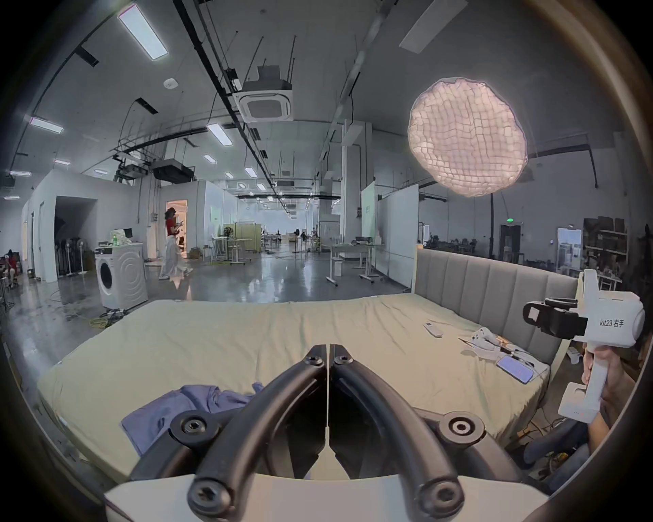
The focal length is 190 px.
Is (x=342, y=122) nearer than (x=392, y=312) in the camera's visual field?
No

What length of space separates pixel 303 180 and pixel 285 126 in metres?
2.375

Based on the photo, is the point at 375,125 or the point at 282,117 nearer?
the point at 282,117

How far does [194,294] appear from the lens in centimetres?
265.3

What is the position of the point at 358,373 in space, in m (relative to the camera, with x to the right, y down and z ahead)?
(0.014, 0.049, 0.075)

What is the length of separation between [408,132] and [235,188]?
744.8cm

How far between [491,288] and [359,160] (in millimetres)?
6355

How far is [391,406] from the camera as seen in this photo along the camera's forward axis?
0.178 feet

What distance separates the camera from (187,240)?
5.801 m

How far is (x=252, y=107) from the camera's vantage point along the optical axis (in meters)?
2.558

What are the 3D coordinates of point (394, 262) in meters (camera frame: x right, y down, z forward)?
(1.337, 0.012, 3.698)

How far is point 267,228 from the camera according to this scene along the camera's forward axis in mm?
6960

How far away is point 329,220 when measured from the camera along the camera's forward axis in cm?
716.4

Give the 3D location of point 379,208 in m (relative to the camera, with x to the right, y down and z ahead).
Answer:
(1.245, -1.278, 4.412)

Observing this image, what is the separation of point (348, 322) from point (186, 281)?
385.1cm

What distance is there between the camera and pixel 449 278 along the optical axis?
103.0 cm

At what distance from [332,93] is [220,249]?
6023 millimetres

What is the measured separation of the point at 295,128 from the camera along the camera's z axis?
5.877 meters

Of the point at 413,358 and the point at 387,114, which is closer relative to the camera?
the point at 413,358

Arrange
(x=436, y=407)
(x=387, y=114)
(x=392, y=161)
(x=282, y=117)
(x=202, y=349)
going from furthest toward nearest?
(x=392, y=161), (x=387, y=114), (x=282, y=117), (x=202, y=349), (x=436, y=407)

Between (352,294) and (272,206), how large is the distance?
5.692 meters

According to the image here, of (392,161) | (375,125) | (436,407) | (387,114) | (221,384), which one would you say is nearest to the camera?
(436,407)

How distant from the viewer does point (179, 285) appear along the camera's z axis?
301.5 cm
